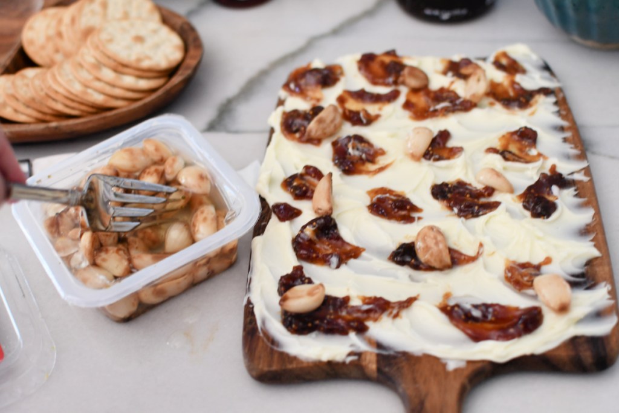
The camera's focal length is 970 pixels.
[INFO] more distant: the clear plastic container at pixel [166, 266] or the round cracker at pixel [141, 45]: the round cracker
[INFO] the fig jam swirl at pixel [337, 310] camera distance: 53.2 centimeters
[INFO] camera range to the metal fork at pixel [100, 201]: 53.8 centimeters
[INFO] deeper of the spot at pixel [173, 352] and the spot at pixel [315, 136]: the spot at pixel [315, 136]
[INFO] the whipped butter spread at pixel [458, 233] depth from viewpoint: 56.4 centimeters
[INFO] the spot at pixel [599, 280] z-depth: 53.6 centimeters
